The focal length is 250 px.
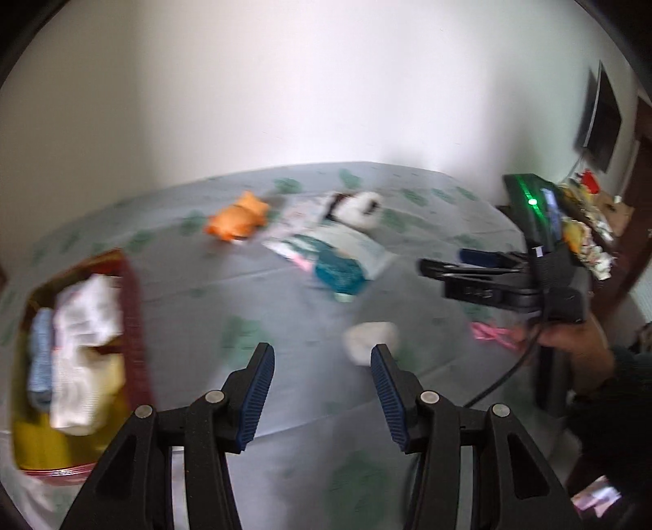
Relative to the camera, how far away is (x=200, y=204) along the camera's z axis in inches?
14.65

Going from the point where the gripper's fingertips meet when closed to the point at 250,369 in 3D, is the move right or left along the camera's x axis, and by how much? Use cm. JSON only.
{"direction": "left", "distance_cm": 2.7}

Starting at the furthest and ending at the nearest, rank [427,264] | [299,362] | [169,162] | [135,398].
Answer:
[169,162], [427,264], [299,362], [135,398]

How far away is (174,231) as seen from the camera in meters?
0.319

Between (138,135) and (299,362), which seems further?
(138,135)

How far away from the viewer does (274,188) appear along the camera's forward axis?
420 millimetres

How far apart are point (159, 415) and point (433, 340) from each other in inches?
9.07

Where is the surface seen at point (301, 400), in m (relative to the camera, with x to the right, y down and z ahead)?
(-0.015, 0.092, 0.177)

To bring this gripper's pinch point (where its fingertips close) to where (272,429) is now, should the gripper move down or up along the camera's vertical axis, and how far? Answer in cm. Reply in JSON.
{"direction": "down", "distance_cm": 7.3}

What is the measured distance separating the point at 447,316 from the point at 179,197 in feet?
1.512

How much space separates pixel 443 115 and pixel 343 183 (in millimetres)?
345

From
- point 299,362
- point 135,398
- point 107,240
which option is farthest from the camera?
point 107,240

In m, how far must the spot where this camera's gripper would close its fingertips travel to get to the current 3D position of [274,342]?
0.094

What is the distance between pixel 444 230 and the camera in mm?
371

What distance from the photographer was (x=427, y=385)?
19.0cm

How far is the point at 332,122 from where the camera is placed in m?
0.431

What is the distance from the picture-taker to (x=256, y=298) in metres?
0.246

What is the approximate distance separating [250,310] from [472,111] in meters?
0.719

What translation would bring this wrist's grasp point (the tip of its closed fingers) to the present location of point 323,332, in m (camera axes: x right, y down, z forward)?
(0.003, 0.011, 0.095)

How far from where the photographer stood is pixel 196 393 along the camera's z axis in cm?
17.1

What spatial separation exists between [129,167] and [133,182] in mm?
33

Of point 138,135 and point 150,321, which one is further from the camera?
point 138,135

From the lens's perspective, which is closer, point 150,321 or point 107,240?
point 150,321

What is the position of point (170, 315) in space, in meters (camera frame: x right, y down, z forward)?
(-0.153, 0.035, 0.222)

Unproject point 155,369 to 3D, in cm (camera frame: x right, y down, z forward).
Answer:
(-14.8, 7.9, 17.9)

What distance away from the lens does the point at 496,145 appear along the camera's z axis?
558 mm

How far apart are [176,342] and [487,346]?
1.031 ft
